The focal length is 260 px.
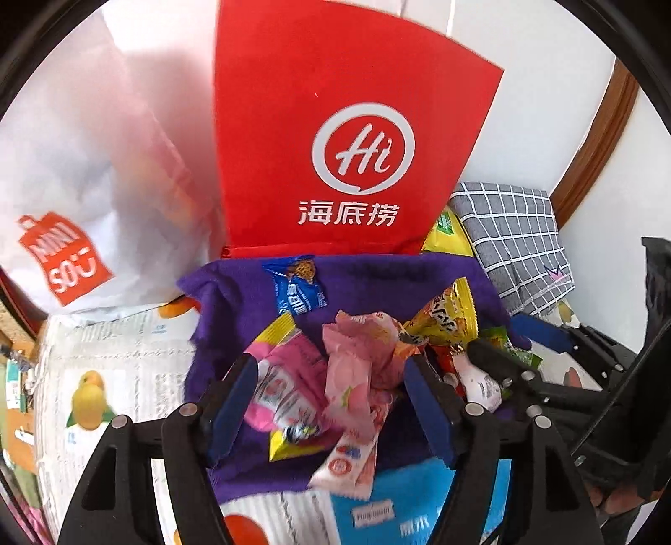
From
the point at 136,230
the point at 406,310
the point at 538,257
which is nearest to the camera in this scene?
the point at 136,230

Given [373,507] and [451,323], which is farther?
[451,323]

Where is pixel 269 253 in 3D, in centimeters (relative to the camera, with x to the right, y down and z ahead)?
(-6.1, -3.7, 25.2)

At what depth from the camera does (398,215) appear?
0.799ft

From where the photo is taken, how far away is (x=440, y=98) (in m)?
0.145

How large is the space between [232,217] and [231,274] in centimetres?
6.0

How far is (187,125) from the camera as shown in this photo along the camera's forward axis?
0.653 feet

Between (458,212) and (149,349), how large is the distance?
0.416 meters

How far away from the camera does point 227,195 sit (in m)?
0.187

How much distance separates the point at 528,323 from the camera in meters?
0.159

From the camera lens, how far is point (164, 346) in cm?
21.0

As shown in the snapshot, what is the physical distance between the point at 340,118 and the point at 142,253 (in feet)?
0.599

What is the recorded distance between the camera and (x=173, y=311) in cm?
23.4

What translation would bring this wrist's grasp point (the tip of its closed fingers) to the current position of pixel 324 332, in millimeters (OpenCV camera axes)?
(-4, -6, 44)

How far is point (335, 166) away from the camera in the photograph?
186 millimetres

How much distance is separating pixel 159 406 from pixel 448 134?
0.346 m

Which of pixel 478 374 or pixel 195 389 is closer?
pixel 195 389

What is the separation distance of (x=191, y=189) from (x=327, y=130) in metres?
0.138

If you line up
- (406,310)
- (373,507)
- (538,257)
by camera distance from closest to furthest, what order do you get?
(373,507)
(406,310)
(538,257)

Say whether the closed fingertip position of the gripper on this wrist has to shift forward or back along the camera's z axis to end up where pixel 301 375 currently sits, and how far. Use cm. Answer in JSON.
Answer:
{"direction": "forward", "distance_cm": 2.2}

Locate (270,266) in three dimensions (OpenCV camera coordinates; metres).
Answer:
(-0.059, -0.024, 0.250)

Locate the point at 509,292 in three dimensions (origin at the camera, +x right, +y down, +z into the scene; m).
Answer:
(0.237, 0.002, 0.283)

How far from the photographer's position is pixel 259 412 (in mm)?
143

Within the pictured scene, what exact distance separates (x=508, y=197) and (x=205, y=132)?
1.524 feet

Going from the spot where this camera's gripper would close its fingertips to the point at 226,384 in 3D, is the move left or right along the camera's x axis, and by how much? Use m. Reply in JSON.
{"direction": "left", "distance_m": 0.039}

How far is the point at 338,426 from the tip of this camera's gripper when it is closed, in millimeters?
67

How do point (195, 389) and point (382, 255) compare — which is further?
point (382, 255)
